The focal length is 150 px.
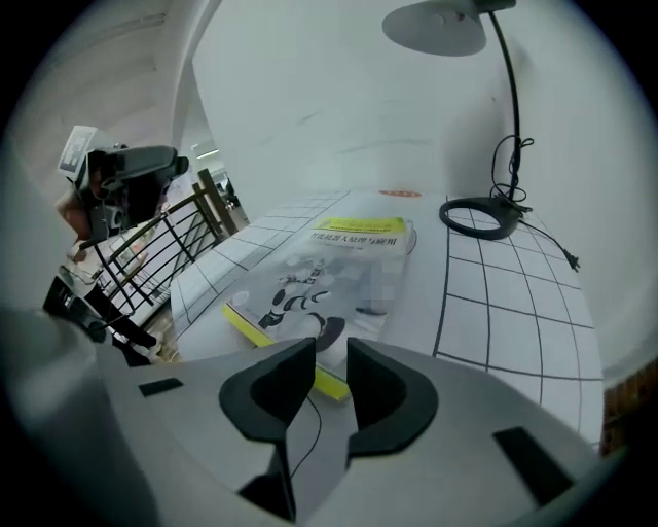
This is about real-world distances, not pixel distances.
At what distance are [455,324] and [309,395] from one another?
0.15 meters

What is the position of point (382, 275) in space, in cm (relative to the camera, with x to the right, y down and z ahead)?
(6.3, 1.7, 18.4)

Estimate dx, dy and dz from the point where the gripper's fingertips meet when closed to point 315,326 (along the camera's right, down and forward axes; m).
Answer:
(-0.010, 0.013, 0.042)

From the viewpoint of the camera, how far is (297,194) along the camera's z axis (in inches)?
28.16

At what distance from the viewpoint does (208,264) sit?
346 millimetres

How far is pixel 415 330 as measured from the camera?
0.13 meters

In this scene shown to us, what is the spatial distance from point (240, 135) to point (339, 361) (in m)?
1.17

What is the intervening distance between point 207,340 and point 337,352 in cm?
18.5

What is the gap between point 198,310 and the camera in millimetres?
217

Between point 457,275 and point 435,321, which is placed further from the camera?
point 457,275

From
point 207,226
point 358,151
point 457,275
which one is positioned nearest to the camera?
point 457,275

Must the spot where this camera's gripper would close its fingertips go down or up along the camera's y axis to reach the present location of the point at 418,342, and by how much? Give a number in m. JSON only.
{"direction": "down", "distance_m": 0.021}

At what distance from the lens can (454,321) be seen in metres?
0.12

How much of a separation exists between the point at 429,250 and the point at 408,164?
31.6cm

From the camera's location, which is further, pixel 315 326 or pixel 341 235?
pixel 341 235

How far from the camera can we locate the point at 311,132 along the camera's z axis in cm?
47.8

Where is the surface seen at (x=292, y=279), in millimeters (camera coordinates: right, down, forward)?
(-53, 24, 206)

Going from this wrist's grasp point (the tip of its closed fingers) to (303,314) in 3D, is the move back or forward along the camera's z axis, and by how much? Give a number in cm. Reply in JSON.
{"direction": "forward", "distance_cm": 5.6}

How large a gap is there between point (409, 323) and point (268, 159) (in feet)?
2.98

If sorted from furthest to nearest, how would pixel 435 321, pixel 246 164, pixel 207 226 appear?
pixel 207 226 → pixel 246 164 → pixel 435 321

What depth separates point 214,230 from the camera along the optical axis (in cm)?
235.0

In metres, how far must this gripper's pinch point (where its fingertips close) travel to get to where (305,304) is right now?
0.07

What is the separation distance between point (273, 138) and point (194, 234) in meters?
2.78

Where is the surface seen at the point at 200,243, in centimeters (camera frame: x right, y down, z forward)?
(-237.6, -33.3, 232.1)

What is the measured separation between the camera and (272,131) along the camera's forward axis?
56.4 centimetres

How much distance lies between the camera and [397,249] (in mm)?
204

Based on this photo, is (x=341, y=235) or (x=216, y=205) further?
(x=216, y=205)
